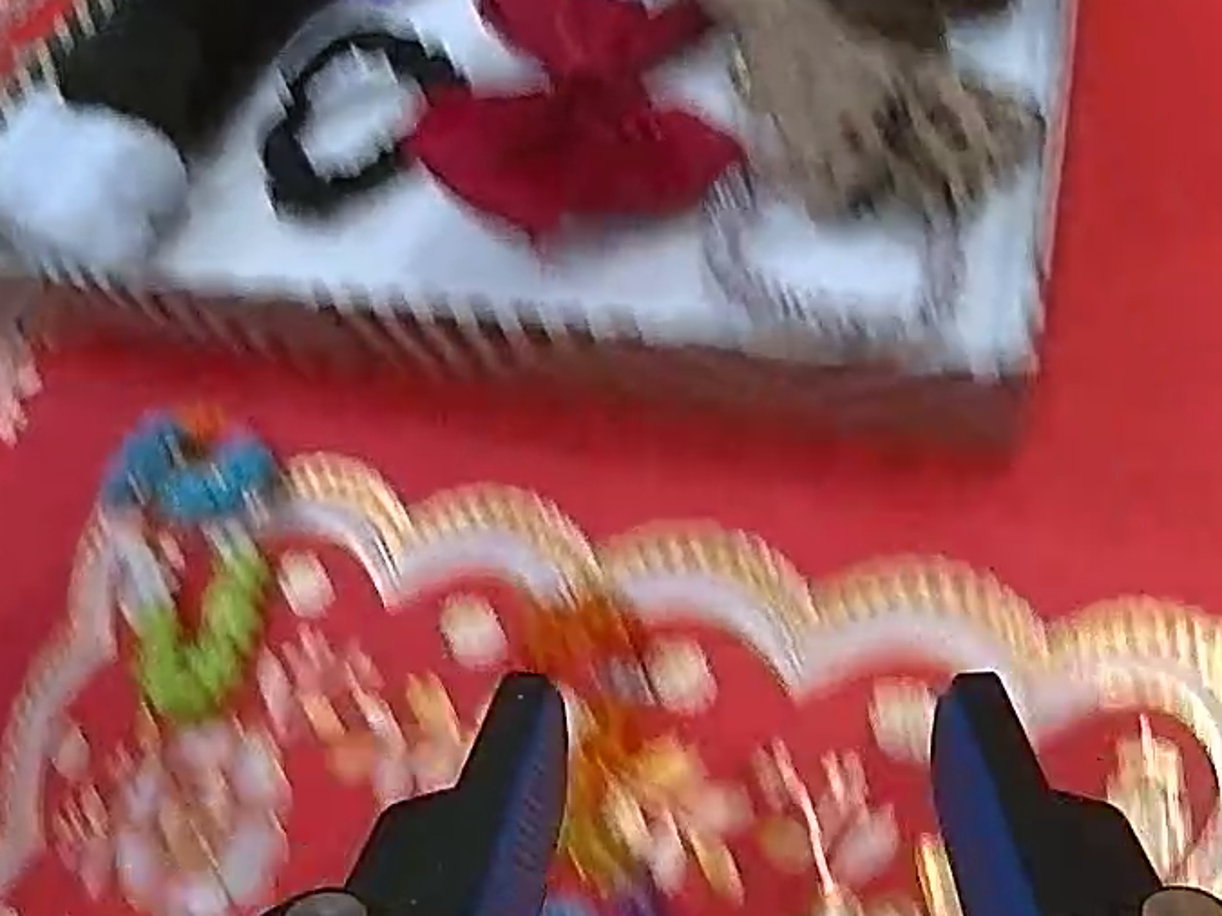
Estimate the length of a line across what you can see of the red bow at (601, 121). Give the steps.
Actual span: about 7.0 cm
Opposite edges: (449, 94), (739, 146)
Span in the image = sqrt((739 - 449)^2 + (146 - 94)^2) = 295 px
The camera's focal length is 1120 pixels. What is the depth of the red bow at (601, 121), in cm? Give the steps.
Depth = focal length * actual span / span in the image = 1120 * 7.0 / 295 = 26.6 cm
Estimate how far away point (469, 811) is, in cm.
9.4
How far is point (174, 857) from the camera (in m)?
0.21
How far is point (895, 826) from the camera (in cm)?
18.9
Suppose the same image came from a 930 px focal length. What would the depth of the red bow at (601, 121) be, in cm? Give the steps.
Depth = focal length * actual span / span in the image = 930 * 7.0 / 295 = 22.1 cm
